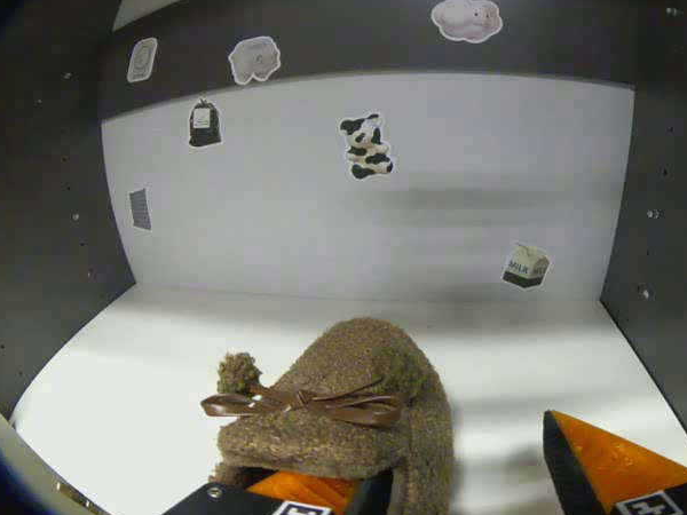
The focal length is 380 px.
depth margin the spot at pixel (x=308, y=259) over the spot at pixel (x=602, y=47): 6.0 inches
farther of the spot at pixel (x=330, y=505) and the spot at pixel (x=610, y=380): the spot at pixel (x=610, y=380)
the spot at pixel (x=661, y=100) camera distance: 6.2 inches
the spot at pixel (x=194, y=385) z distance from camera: 10.1 inches
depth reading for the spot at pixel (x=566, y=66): 7.9 inches
